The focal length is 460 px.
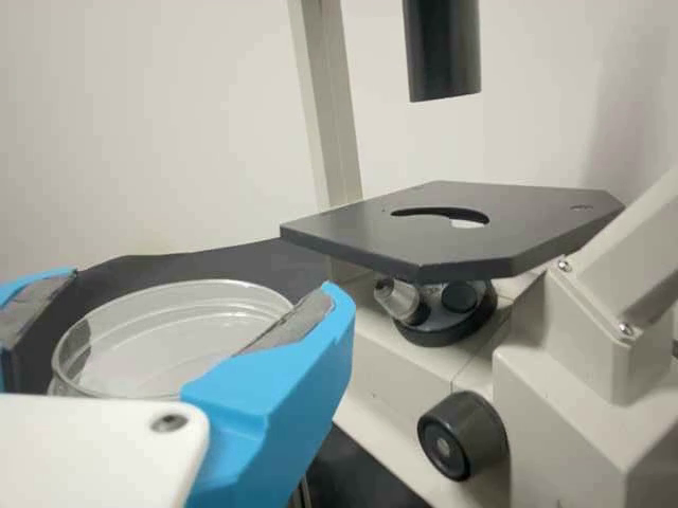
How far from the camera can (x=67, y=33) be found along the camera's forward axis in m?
0.963

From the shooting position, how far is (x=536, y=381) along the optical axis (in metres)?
0.245

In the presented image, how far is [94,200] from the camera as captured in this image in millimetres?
1072

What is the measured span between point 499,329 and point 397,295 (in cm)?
7.3

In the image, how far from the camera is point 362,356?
37.8 centimetres

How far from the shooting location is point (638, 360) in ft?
0.738

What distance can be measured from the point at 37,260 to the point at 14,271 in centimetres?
6.5

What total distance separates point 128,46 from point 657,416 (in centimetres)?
108.4

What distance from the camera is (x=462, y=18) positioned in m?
0.278

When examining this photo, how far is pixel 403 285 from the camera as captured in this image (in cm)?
31.3

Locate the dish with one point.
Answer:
(159,338)

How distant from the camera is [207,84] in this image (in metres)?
1.006

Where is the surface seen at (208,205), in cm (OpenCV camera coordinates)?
(-31.0, -11.1, 109.0)

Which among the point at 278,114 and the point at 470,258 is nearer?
the point at 470,258

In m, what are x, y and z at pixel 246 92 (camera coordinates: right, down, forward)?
(-0.205, -0.352, 1.017)

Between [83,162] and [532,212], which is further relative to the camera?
[83,162]

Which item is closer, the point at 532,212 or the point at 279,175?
the point at 532,212

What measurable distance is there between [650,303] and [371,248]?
142 mm
